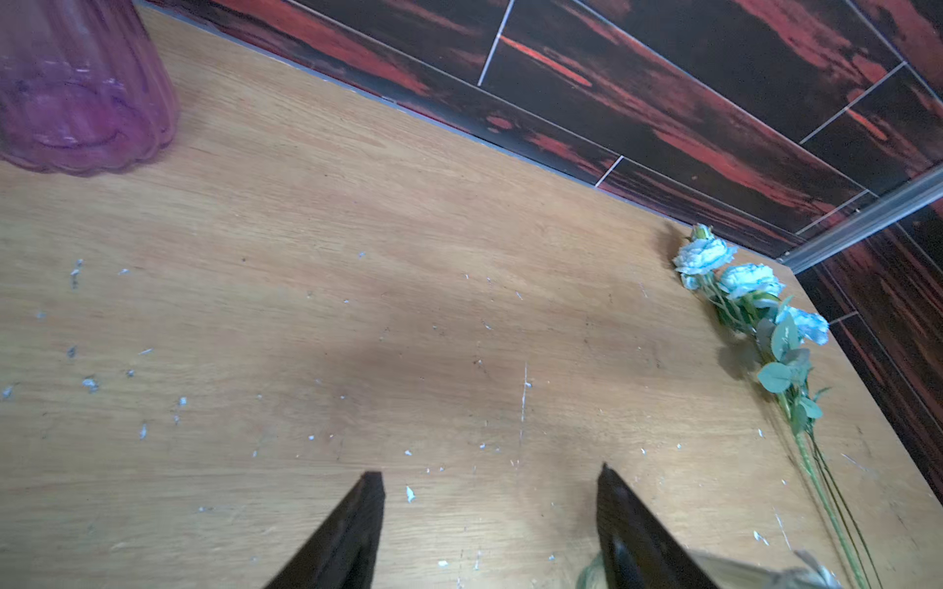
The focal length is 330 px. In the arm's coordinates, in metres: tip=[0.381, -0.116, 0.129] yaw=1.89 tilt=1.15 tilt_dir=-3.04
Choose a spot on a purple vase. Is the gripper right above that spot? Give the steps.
Purple vase: pixel (90, 109)
Where the gripper would land: (390, 520)
Offset right in the picture ≈ -0.204 m
Offset up in the picture ≈ 0.173 m
Picture right, in the arm's axes = (cos(yaw), sin(yaw)) = (cos(1.89), sin(1.89)) = (-0.314, 0.949)
Picture up, in the arm's axes = (-sin(yaw), cos(yaw)) = (-0.949, -0.314)
Move = offset right × picture right + offset up × picture up = -0.204 × (-0.314, 0.949) + 0.173 × (-0.949, -0.314) = (-0.100, -0.248) m
Goal = tip + move = (0.381, -0.116) + (-0.100, -0.248) = (0.281, -0.364) m
Distance to move = √((-0.100)² + (-0.248)²) = 0.267 m
Lined up (within 0.02 m)? 0.267 ≥ 0.02, so no
